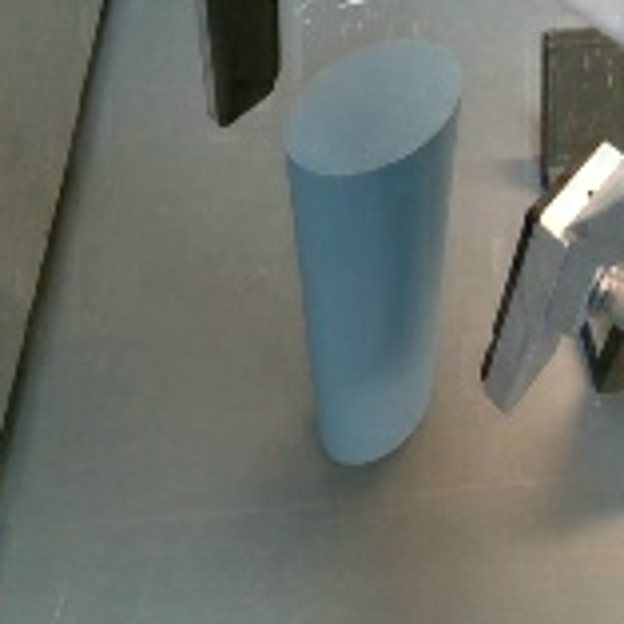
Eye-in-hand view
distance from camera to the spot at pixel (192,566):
19.5 cm.
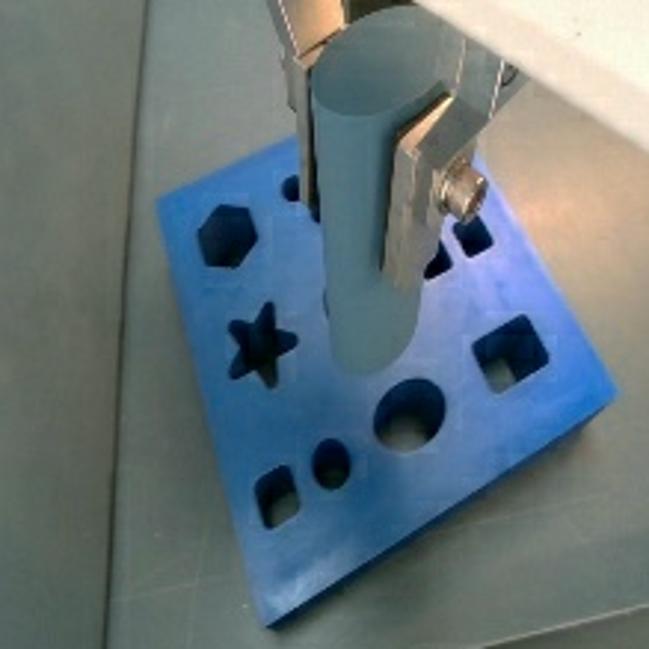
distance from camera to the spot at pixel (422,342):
28.7 cm.
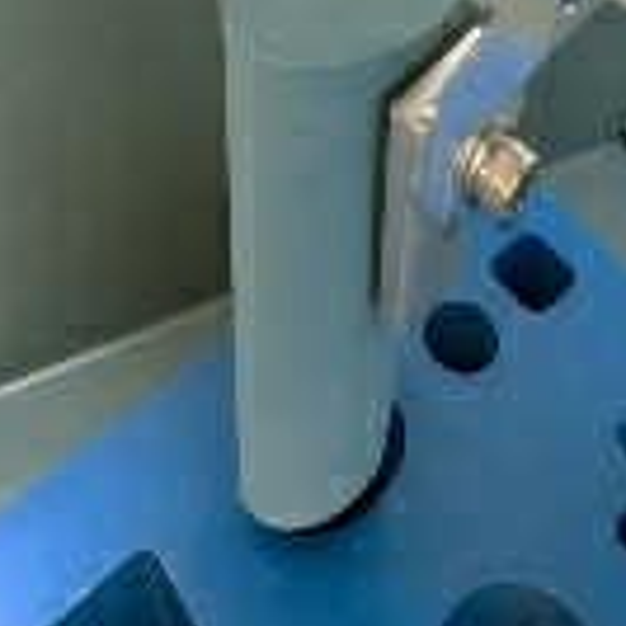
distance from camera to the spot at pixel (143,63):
25.0 cm.
